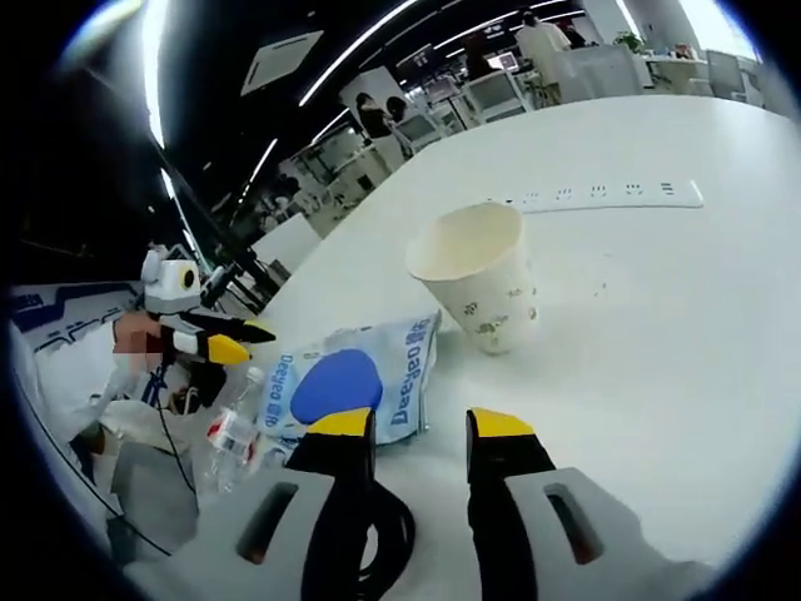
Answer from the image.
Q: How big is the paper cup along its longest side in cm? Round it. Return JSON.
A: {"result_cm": 9}
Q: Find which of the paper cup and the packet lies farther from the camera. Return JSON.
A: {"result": "packet"}
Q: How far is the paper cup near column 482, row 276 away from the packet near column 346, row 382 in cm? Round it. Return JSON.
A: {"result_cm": 15}
